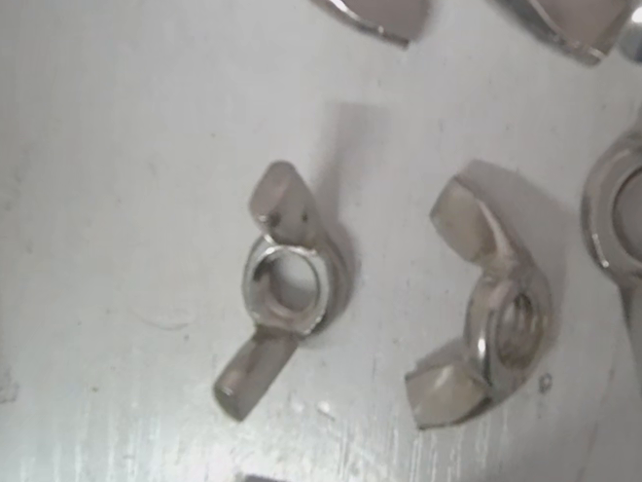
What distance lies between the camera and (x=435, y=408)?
3.66 inches

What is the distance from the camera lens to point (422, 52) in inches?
3.48

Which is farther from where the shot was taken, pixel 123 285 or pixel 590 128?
pixel 123 285

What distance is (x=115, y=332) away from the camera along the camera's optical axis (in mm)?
109

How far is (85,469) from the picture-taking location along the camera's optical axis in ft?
0.374

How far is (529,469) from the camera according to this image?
0.093 metres

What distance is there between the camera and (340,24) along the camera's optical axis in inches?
3.60

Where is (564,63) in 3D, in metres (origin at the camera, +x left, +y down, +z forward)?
(-0.033, -0.022, 0.084)

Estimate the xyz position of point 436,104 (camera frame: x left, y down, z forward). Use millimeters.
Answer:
(-17, -18, 89)

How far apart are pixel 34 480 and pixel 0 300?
2.9 centimetres

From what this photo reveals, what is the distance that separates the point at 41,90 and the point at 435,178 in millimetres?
64

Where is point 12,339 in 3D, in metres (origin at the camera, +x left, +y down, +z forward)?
(0.050, 0.015, 0.114)

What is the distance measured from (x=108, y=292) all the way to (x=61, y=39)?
0.038 metres

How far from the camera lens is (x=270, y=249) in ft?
0.314

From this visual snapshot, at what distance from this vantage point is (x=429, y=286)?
0.306 ft

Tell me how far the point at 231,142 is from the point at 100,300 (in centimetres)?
3.3

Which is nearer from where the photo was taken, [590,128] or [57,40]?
[590,128]

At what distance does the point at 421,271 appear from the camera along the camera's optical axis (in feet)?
0.306

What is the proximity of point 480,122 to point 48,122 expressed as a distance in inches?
2.67

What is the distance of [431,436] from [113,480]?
0.053m
